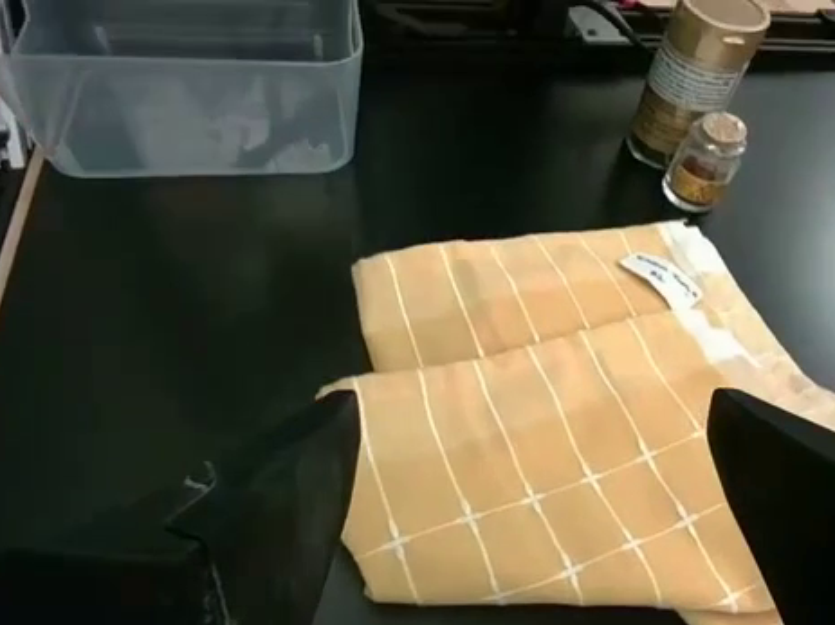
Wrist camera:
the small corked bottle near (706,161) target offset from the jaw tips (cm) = 13.0 to the right, then 1.7 up, then 30.2 forward
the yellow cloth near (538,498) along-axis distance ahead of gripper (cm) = 11.5
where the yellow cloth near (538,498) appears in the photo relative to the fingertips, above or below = below
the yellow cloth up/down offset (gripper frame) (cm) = 10.5 down
